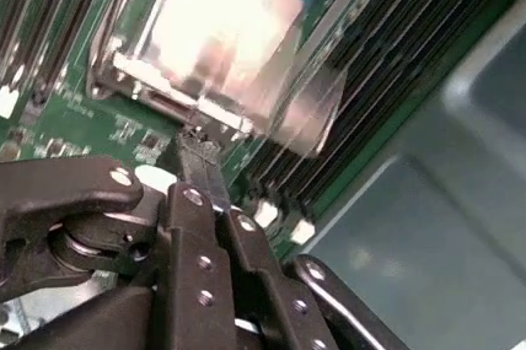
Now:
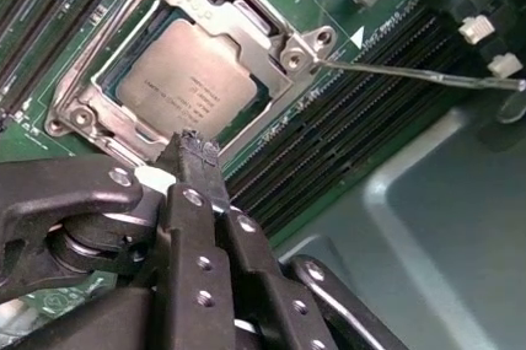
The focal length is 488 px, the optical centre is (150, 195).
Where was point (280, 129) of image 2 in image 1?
[335, 45]
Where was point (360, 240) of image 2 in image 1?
[449, 148]
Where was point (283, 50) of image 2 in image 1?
out of view
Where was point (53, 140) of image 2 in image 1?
[97, 104]
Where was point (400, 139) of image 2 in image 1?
[476, 29]
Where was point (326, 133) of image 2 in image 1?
[388, 38]
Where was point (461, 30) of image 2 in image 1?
out of view
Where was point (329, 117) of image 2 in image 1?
[389, 19]
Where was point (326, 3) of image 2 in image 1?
out of view
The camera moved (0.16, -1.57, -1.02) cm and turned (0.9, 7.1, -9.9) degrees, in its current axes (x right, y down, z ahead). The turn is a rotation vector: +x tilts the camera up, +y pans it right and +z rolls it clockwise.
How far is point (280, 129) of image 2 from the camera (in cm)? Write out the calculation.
Same point in image 1: (335, 45)
Lens distortion: small
With the camera's turn undone = (335, 45) rotated by (-0.9, -7.1, 9.9) degrees = (289, 87)
Parallax in y = 87 - 129 = -42 px
Pixels from centre = 87 - 195 = -108 px
Depth = (focal length * move down - pixels from centre * move ahead) / parallax = (488 * (-1.57) - (-108) * (-1.02)) / (-42) = (-766.16 - 110.16) / (-42) = -876.32 / (-42) = 20.9 cm
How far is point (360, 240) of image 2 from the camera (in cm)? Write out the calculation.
Same point in image 1: (449, 148)
Lens distortion: small
With the camera's turn undone = (449, 148) rotated by (-0.9, -7.1, 9.9) degrees = (374, 202)
Parallax in y = 202 - 240 = -38 px
Pixels from centre = 202 - 195 = 7 px
Depth = (focal length * move down - pixels from centre * move ahead) / parallax = (488 * (-1.57) - 7 * (-1.02)) / (-38) = (-766.16 - (-7.14)) / (-38) = -759.02 / (-38) = 20.0 cm
